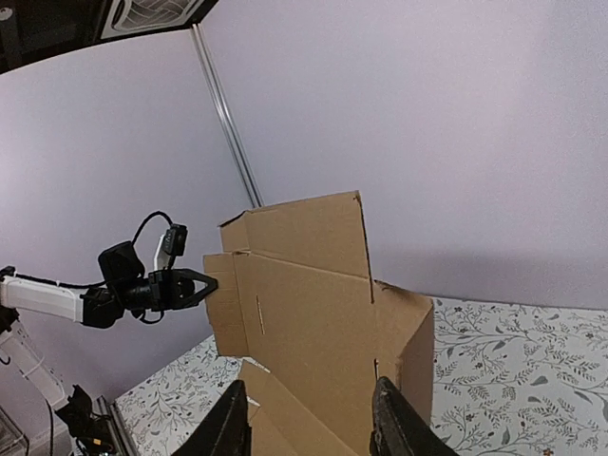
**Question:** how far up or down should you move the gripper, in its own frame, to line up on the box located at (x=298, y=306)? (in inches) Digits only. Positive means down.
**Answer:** 4.6

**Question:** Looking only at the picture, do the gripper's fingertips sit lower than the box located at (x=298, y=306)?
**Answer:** yes

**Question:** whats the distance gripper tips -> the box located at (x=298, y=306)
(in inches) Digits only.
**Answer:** 8.8

